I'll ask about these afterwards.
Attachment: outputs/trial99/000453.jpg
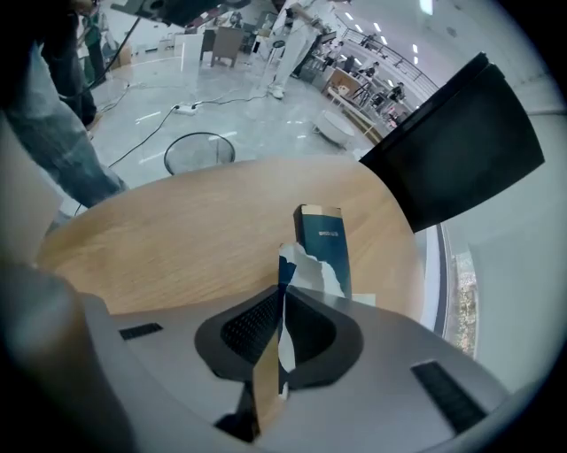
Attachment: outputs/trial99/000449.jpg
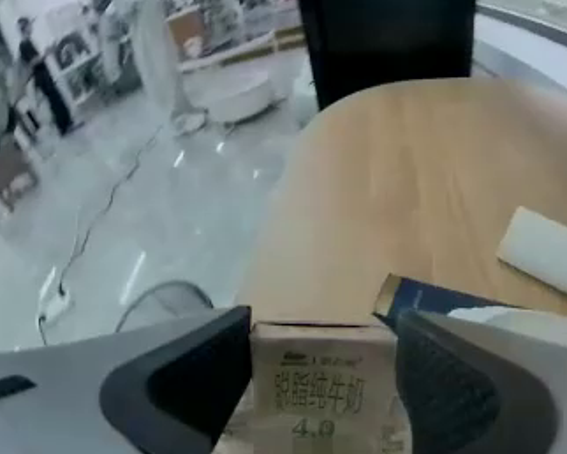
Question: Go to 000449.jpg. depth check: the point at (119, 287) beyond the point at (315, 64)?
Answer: yes

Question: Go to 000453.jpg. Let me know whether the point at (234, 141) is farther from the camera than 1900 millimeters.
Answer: no

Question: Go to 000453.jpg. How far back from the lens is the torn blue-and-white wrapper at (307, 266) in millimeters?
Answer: 110

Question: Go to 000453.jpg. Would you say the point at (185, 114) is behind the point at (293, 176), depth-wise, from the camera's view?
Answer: yes

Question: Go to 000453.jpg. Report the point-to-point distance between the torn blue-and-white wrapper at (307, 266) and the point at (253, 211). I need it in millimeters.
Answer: 89

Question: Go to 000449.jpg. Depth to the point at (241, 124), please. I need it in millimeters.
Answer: 1549

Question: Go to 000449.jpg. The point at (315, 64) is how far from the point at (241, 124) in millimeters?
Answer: 1084

